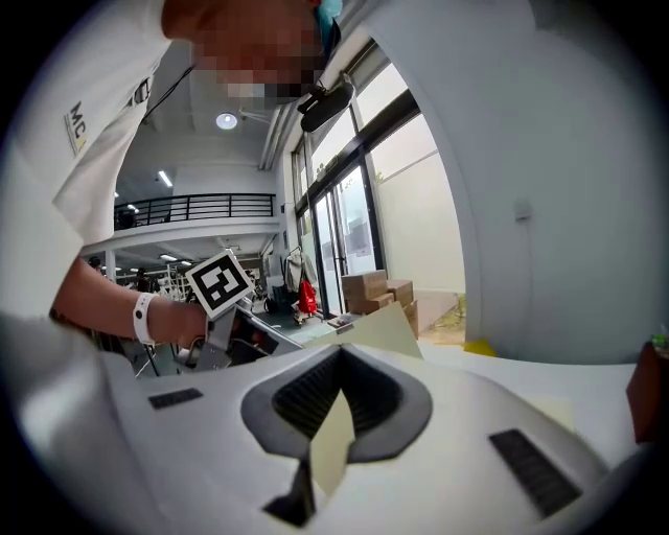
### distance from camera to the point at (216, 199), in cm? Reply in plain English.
The range from the camera to the point at (216, 199) is 386 cm.

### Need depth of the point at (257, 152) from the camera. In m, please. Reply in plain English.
From the viewpoint of this photo, the point at (257, 152) is 4.33 m away.

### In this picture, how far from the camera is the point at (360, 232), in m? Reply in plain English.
The range from the camera to the point at (360, 232) is 2.05 m.

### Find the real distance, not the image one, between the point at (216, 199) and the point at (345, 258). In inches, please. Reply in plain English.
In the real scene, the point at (216, 199) and the point at (345, 258) are separated by 176 in, point to point.

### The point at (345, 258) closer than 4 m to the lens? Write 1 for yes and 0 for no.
1

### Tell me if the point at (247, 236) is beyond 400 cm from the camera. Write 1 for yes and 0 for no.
1

